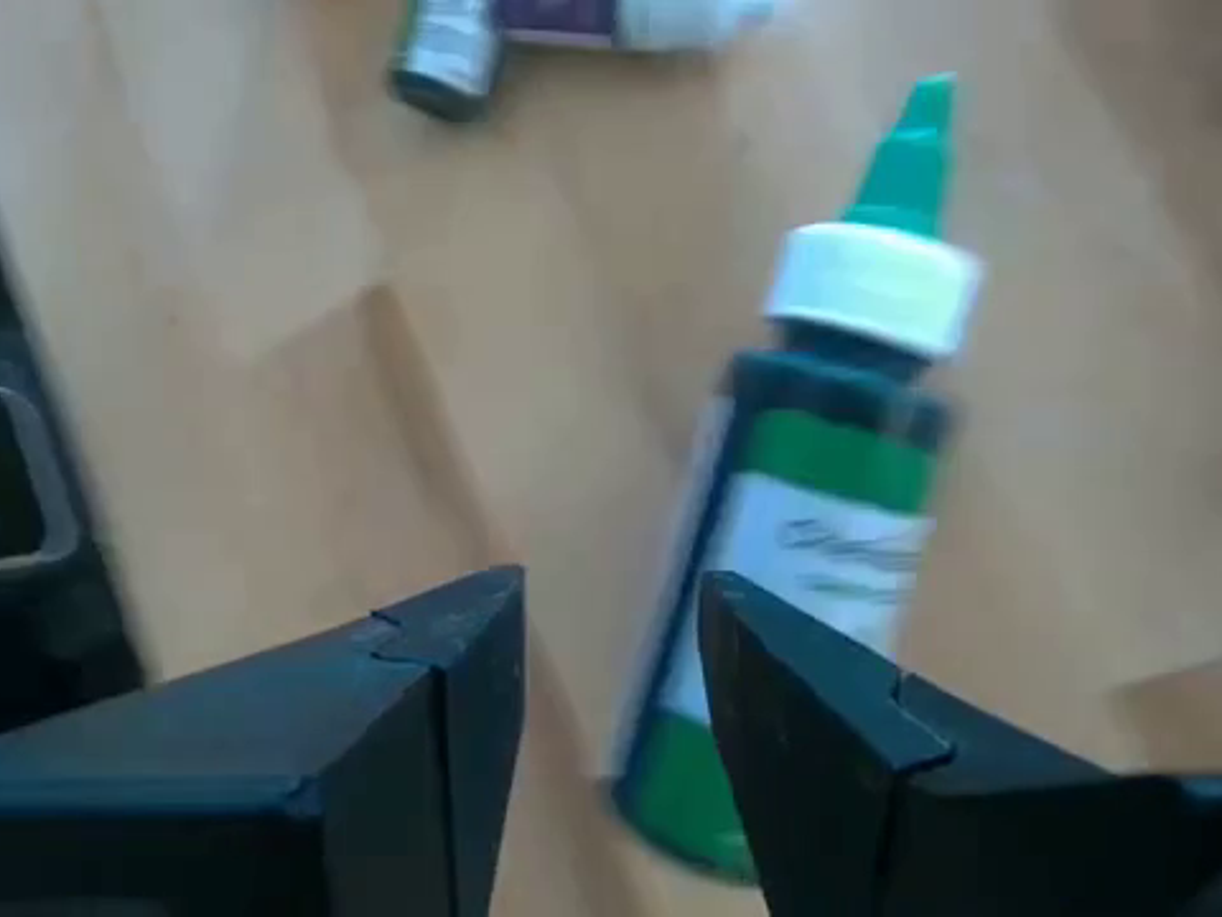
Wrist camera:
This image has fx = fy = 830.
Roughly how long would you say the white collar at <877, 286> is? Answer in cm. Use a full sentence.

Physically, the white collar at <877, 286> is about 2.7 cm in length.

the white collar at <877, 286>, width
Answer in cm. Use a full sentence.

A gripper closing on the white collar at <877, 286> needs an opening of about 1.4 cm.

